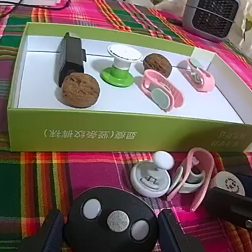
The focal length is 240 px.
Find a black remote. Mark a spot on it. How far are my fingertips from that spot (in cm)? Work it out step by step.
Where the fingertips would meet: at (109, 217), depth ≈ 13.1 cm
Black remote: at (112, 232), depth ≈ 10.7 cm
Forward = object depth − fingertip depth = 10.7 − 13.1 = -2.4 cm
Right of the fingertips ≈ 0.1 cm
Down from the fingertips ≈ 0.1 cm
Distance = √(forward² + right² + down²) = √((-2.4)² + 0.1² + 0.1²) = 2.4 cm
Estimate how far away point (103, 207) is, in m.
0.114
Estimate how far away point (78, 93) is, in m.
0.175
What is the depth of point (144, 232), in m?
0.109
